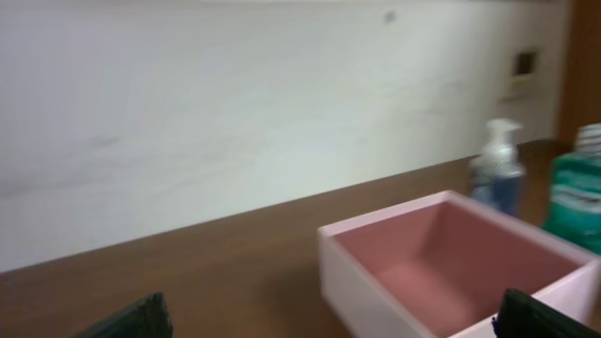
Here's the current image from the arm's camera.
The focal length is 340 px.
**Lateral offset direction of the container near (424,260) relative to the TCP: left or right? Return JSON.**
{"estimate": "right"}

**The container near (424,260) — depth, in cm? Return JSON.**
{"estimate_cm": 47.0}

